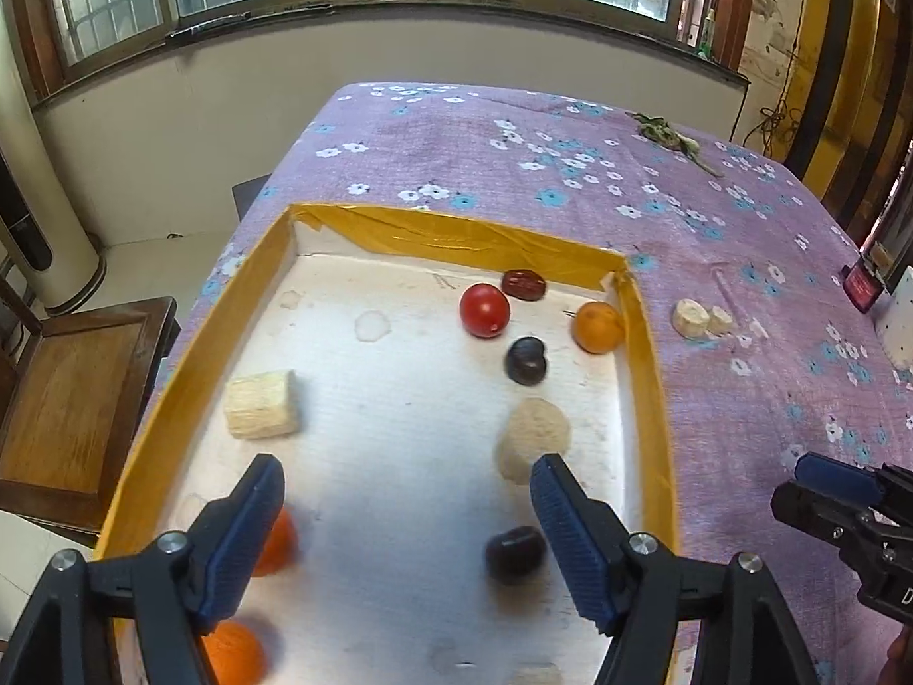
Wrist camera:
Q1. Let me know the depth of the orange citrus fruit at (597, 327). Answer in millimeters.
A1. 220 mm.

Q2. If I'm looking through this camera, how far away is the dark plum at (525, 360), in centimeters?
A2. 21.1 cm.

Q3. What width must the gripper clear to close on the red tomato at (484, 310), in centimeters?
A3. 3.0 cm.

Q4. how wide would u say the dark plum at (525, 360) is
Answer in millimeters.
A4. 24 mm.

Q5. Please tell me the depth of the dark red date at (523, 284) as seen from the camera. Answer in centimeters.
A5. 25.1 cm.

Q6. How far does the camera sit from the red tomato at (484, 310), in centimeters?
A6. 22.6 cm.

